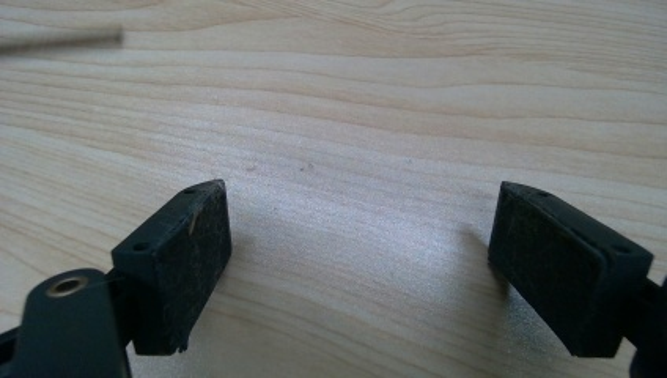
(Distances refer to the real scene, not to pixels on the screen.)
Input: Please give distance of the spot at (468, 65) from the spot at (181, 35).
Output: Roughly 12.4 cm.
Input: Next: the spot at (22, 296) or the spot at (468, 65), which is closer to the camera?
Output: The spot at (22, 296).
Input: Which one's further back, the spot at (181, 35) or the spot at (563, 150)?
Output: The spot at (181, 35).
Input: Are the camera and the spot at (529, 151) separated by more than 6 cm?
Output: Yes.
